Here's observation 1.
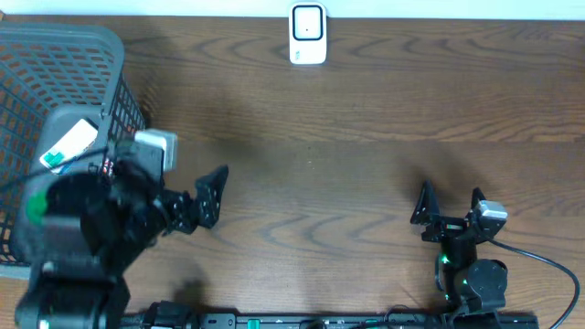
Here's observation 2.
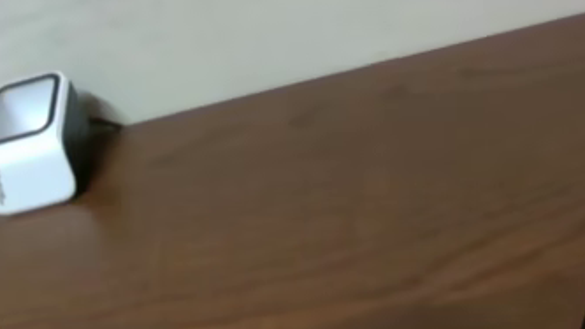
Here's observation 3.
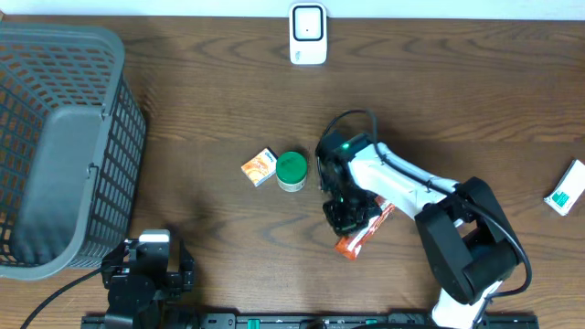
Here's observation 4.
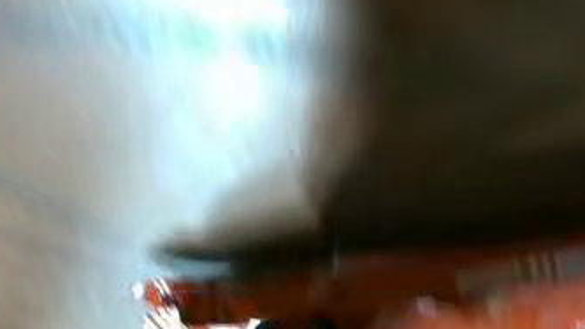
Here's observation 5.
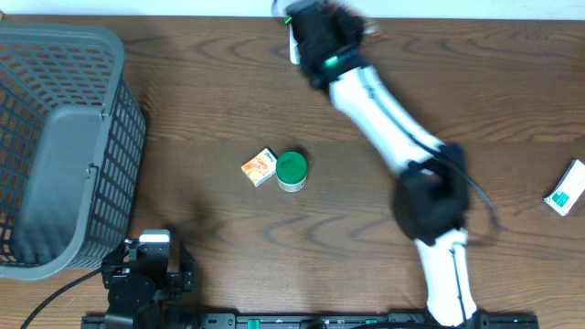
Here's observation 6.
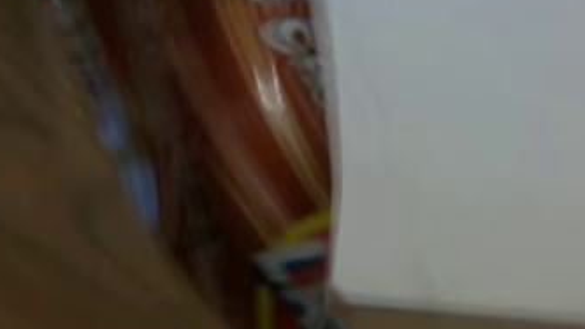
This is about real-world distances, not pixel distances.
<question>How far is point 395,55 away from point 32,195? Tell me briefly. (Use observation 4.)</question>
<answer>Estimated: 7.7 cm.</answer>
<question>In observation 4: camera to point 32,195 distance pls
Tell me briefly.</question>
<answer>Around 11.2 cm.</answer>
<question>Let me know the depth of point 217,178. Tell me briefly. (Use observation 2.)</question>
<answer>Somewhere near 48.2 cm.</answer>
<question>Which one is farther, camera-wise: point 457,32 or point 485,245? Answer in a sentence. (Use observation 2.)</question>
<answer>I'd go with point 457,32.</answer>
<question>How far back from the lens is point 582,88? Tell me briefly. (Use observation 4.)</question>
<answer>7.6 cm or so.</answer>
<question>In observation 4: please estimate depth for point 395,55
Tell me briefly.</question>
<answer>Somewhere near 7.6 cm.</answer>
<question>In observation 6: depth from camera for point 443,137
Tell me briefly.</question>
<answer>Maybe 36.2 cm.</answer>
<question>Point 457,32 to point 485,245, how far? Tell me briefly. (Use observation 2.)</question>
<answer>About 30.8 cm, straight-line.</answer>
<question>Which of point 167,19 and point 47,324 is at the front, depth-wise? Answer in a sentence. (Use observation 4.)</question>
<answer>That's point 167,19.</answer>
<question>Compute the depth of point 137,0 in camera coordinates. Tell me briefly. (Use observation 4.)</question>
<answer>7.5 cm from the camera.</answer>
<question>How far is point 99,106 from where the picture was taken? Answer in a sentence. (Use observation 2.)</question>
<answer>The camera is 60.5 cm from point 99,106.</answer>
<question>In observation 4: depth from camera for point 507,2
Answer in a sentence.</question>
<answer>Point 507,2 sits about 6.8 cm away.</answer>
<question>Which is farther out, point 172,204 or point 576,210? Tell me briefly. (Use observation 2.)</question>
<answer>Point 172,204, by depth.</answer>
